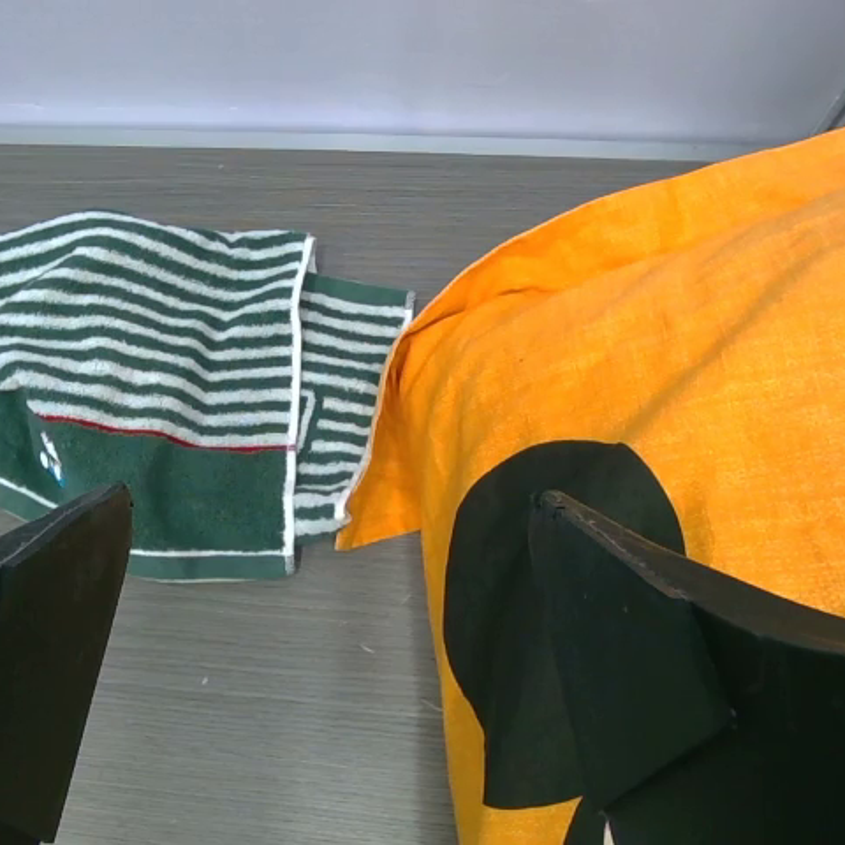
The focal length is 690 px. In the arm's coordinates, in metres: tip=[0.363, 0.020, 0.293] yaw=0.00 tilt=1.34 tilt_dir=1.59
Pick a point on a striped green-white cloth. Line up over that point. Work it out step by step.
Striped green-white cloth: at (185, 365)
Going straight down, the gripper lands at: (373, 670)
Gap right in the image ≈ -0.117 m
Gap up in the image ≈ 0.184 m
Image right, in the arm's axes = (cos(yaw), sin(yaw)) = (cos(0.00), sin(0.00)) = (1.000, 0.000)
Image up, in the arm's axes = (-sin(yaw), cos(yaw)) = (0.000, 1.000)
Move = gap right · image right + gap up · image up = -0.117 · (1.000, 0.000) + 0.184 · (0.000, 1.000) = (-0.117, 0.184) m
Goal = tip + move = (0.363, 0.020) + (-0.117, 0.184) = (0.246, 0.204) m
Distance to move = √((-0.117)² + 0.184²) = 0.218 m
Lined up already (within 0.02 m)? 0.218 ≥ 0.02, so no
